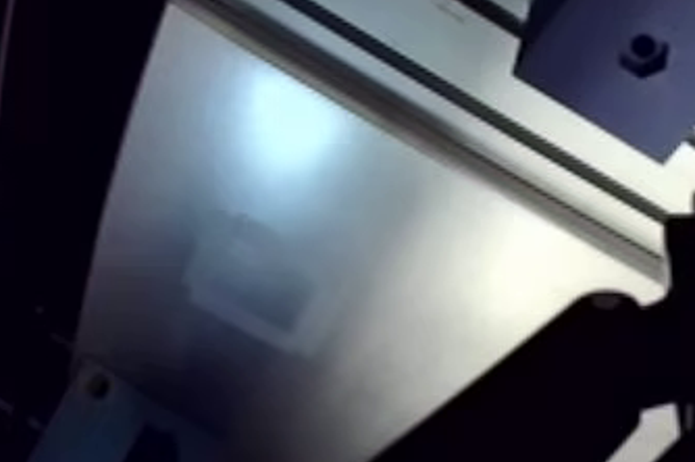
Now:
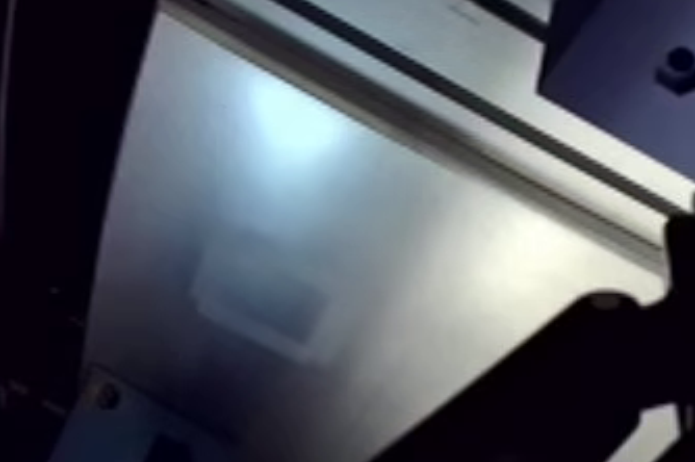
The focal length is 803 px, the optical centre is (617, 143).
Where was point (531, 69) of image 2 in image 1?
[509, 60]
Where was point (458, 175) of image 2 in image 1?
[444, 167]
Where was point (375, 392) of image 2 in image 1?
[358, 381]
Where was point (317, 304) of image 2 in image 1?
[304, 294]
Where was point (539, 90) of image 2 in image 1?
[516, 73]
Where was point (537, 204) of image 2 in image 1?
[516, 196]
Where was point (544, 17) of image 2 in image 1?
[522, 15]
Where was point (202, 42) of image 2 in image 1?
[209, 34]
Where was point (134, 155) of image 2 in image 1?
[137, 142]
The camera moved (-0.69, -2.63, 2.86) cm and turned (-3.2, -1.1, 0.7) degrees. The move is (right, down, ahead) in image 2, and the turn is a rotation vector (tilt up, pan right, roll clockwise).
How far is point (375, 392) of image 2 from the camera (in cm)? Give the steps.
Same point in image 1: (358, 381)
Lens distortion: too large to triangulate
Depth ≈ 48.7 cm
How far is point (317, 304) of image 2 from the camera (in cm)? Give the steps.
Same point in image 1: (304, 294)
Lens distortion: too large to triangulate
Depth ≈ 43.8 cm
